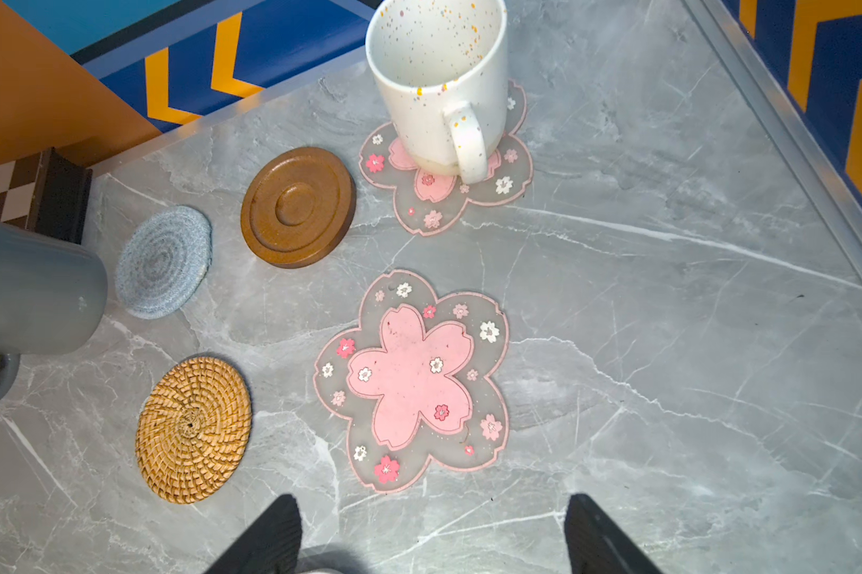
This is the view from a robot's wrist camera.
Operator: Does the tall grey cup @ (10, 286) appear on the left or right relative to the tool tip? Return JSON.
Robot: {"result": "left"}
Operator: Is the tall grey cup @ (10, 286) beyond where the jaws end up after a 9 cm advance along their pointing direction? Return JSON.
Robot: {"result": true}
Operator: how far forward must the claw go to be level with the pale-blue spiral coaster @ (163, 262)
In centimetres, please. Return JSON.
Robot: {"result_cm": 26.0}
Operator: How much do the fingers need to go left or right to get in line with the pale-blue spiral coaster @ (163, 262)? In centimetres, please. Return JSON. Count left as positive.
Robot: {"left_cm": 26.1}
